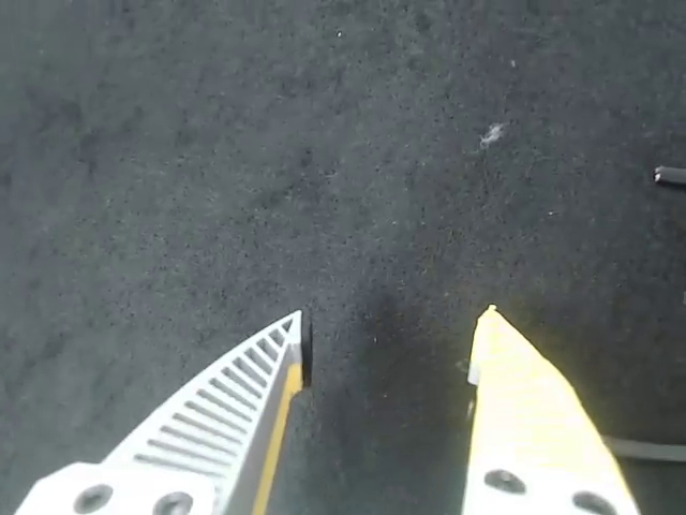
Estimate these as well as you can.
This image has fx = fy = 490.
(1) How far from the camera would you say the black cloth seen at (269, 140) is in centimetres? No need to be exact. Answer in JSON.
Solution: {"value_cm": 16}
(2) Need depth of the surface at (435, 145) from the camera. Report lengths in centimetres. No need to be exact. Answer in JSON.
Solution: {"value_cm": 16}
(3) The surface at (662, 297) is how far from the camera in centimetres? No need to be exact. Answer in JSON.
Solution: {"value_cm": 15}
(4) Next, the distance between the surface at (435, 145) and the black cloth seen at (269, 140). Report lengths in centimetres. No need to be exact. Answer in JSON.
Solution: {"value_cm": 5}
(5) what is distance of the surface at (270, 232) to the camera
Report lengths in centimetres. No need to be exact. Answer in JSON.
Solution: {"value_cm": 16}
